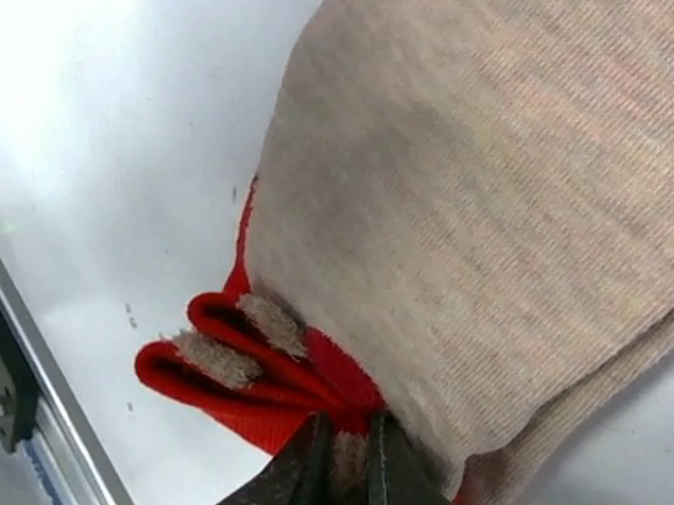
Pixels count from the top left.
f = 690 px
Need the left-right offset of the beige fabric @ (549, 136) wrt the fingertips. (in cm) Round it. Digits only. Use signs: + is left.
-3

